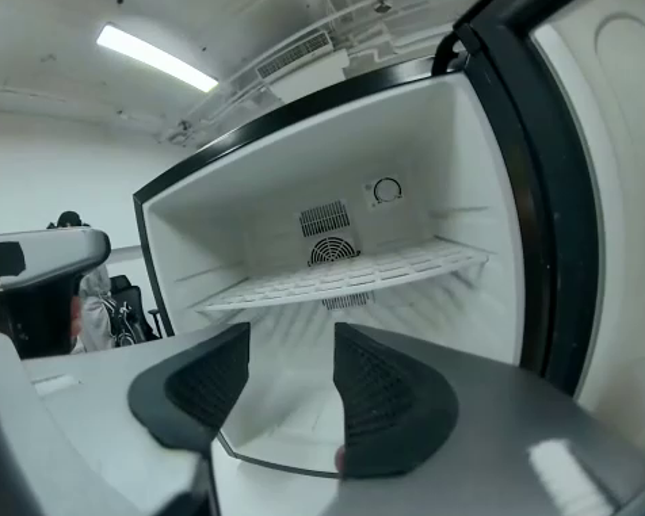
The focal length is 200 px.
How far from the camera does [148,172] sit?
2.007 metres

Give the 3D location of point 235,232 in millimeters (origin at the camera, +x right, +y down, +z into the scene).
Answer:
(-170, -48, 373)

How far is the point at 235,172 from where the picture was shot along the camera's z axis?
194mm

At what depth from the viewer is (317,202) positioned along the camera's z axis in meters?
0.360

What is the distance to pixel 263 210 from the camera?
38.1 cm

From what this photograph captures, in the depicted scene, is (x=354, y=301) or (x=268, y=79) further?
(x=268, y=79)

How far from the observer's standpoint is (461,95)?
0.120 meters

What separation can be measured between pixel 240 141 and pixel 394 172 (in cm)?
26.1

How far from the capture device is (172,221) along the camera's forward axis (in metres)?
0.242

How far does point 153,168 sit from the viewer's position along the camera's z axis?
2.081 meters

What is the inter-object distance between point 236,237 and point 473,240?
0.374 m

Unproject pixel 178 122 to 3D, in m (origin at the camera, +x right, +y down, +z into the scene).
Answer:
(-1.946, -1.819, 1.986)

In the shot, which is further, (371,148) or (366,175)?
(366,175)

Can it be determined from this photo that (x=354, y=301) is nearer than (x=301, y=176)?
No

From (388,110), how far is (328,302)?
1.095 feet

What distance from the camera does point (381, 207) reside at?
34.1 centimetres

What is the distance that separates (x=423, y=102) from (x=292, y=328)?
1.408 feet

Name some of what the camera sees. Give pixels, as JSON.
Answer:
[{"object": "white wire shelf", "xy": [350, 276]}]
